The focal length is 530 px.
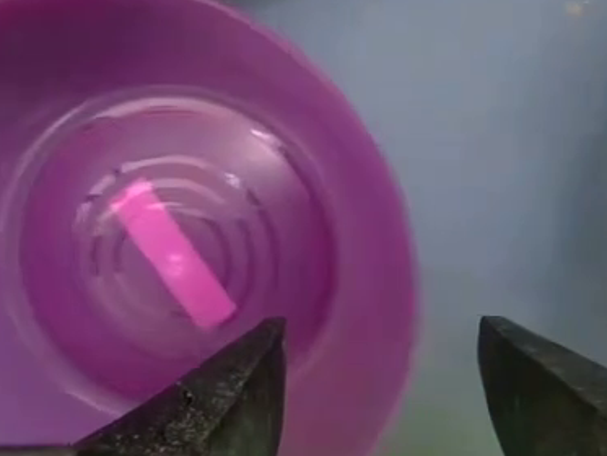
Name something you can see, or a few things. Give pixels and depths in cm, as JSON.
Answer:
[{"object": "small purple plastic bowl", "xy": [119, 261], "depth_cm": 13.7}]

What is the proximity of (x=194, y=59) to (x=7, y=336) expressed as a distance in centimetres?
8.3

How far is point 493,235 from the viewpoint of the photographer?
0.453 ft

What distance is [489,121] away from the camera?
13.4cm

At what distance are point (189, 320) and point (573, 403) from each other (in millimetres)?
98

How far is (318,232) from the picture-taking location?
0.446 feet

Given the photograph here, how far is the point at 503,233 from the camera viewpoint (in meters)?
0.138

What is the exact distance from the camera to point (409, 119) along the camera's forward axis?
0.443ft

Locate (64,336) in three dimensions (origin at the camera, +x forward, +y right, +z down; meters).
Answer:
(0.140, -0.062, 0.028)

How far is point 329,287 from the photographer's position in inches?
5.46

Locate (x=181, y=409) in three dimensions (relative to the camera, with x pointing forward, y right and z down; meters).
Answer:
(0.066, -0.015, 0.023)

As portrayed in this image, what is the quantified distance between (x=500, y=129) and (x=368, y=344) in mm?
65

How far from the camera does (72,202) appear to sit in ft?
0.442

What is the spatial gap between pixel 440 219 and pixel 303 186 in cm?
3.7

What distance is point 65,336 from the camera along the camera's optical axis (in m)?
0.140
